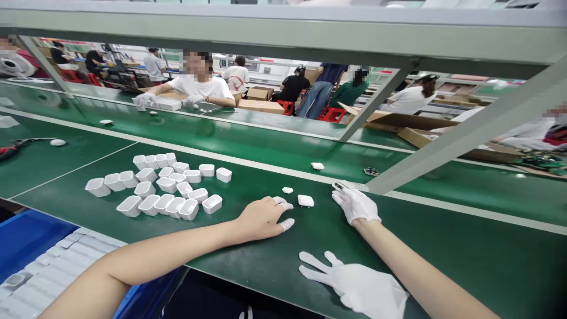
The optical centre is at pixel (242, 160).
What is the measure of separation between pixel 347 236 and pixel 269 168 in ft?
0.932

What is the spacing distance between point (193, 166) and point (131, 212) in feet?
0.750

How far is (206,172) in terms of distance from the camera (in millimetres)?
422

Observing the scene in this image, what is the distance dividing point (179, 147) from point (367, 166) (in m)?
0.751

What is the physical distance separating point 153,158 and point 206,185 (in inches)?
7.81

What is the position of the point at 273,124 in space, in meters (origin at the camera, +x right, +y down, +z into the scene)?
(0.186, -0.285, 0.843)

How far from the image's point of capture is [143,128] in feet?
2.450

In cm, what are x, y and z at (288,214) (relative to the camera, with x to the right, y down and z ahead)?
(11.5, 17.5, 34.8)

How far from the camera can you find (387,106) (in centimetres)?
251.4

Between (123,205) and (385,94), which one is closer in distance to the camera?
(123,205)

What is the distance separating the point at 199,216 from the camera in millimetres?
333

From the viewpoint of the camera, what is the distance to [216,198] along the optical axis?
0.323m

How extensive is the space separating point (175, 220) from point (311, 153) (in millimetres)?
624

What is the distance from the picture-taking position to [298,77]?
2.380m

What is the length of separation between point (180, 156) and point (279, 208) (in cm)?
41.2

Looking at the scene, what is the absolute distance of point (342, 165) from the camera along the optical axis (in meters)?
0.578

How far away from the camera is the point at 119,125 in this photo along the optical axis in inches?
27.90

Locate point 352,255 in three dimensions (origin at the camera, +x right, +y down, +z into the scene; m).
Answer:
(0.223, 0.255, 0.284)

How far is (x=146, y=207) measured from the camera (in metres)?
0.291
